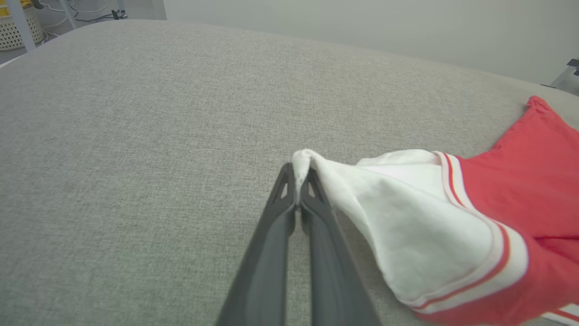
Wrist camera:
**Question:** depth of the point at [183, 113]
**Answer:** 19.4 centimetres

**Question:** Depth reading at the point at [535, 126]?
**Answer:** 25.8 centimetres

**Question:** From where this photo was taken, how far away is the point at [432, 36]?
**Answer:** 57.8 centimetres

